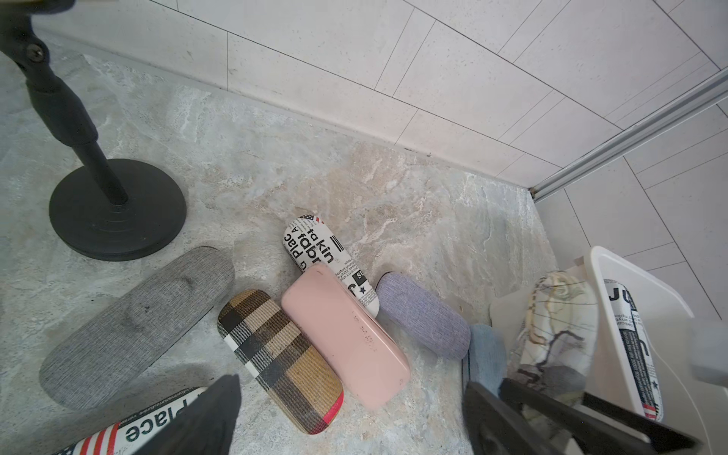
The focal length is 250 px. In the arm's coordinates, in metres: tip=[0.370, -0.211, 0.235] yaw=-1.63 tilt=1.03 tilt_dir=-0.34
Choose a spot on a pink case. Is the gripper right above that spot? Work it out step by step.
Pink case: at (342, 334)
Going straight down, the gripper lands at: (272, 384)
Offset right in the image: about 0.064 m
Offset up in the image: about 0.045 m
Image right, in the arm's axes = (cos(yaw), sin(yaw)) = (cos(-1.63), sin(-1.63)) = (-0.059, -0.998)
Image up, in the arm's axes = (-sin(yaw), cos(yaw)) = (0.998, -0.059)
Move = offset right * image right + offset up * image up = 0.064 * (-0.059, -0.998) + 0.045 * (0.998, -0.059) = (0.041, -0.067) m
Goal = tip + move = (0.370, -0.211) + (0.041, -0.067) = (0.411, -0.278) m
Distance to move = sqrt(0.041^2 + (-0.067)^2) = 0.079 m
Lined up (within 0.02 m)? 0.079 >= 0.02, so no
